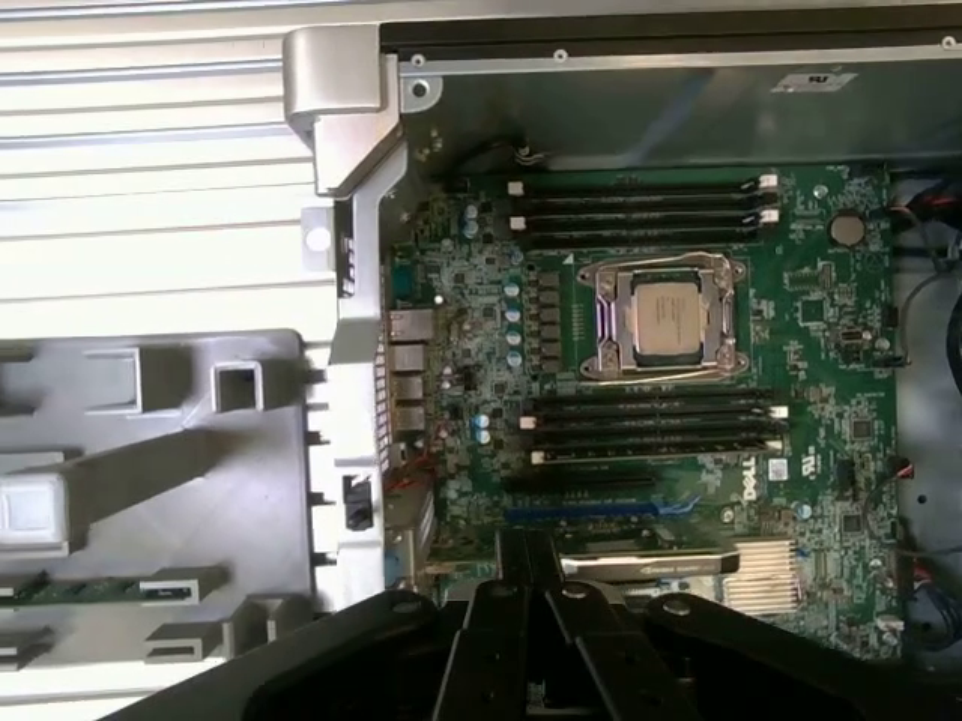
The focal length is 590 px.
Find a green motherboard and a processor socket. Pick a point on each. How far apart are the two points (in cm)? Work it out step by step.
Green motherboard: pixel (672, 454), depth ≈ 35.2 cm
Processor socket: pixel (666, 308), depth ≈ 35.0 cm
Difference in the image plane ≈ 8.7 cm
Depth difference = 35.2 - 35.0 = 0.2 cm
Straight-line distance = √(difference in the image plane² + depth difference²) = √(8.7² + 0.2²) = 8.7 cm
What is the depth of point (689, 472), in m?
0.36
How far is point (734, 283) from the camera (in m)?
0.35
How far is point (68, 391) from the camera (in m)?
0.37
